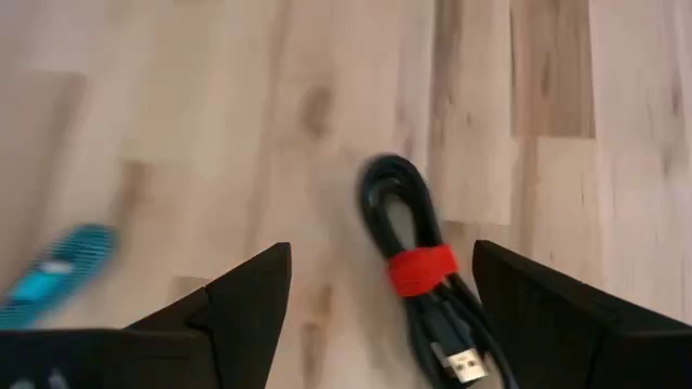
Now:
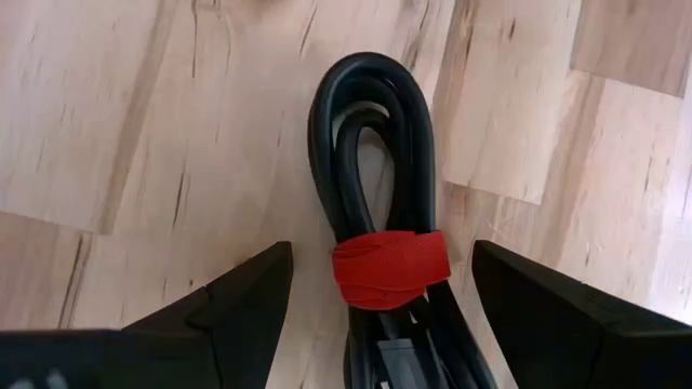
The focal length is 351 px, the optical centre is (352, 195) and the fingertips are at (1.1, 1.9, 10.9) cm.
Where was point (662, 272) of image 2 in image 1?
[608, 258]
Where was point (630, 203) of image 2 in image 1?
[574, 214]
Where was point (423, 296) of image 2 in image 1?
[442, 282]
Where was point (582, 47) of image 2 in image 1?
[517, 121]
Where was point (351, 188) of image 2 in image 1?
[387, 228]
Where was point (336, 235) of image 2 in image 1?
[385, 256]
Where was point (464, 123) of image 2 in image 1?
[448, 181]
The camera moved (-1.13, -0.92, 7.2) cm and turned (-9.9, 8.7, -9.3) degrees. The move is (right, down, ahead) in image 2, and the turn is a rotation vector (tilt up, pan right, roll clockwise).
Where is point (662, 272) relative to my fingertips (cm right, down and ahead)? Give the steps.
In image 1: (608, 258)
Lens distortion: small
With the camera's turn undone = (608, 258) rotated by (9.9, -8.7, 9.3) degrees = (522, 226)
Disparity in x = 522 − 662 = -140 px
Pixels from centre = 522 − 352 = 170 px
Depth = (focal length × move right − pixels from centre × move ahead) / disparity = (351 × (-1.13) − 170 × 7.2) / (-140) = (-396.63 − 1224) / (-140) = -1620.63 / (-140) = 11.6 cm
Right of the camera ≈ 10.4 cm
Down from the camera ≈ 2.6 cm
From the fingertips = (right, down, depth) − fingertips = (10.4, 2.6, 11.6) − (1.1, 1.9, 10.9) = (9.3, 0.7, 0.7) cm
Would closing now pinch that exact spot? no
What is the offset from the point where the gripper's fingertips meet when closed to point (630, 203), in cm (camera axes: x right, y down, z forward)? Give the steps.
In image 1: (574, 214)
Lens distortion: small
With the camera's turn undone = (574, 214) rotated by (9.9, -8.7, 9.3) degrees = (504, 183)
Disparity in x = 504 − 630 = -126 px
Pixels from centre = 504 − 352 = 152 px
Depth = (focal length × move right − pixels from centre × move ahead) / disparity = (351 × (-1.13) − 152 × 7.2) / (-126) = (-396.63 − 1094.4) / (-126) = -1491.03 / (-126) = 11.8 cm
Right of the camera ≈ 9.5 cm
Down from the camera ≈ 0.3 cm
From the fingertips = (right, down, depth) − fingertips = (9.5, 0.3, 11.8) − (1.1, 1.9, 10.9) = (8.4, -1.6, 0.9) cm
Would closing now pinch that exact spot? no
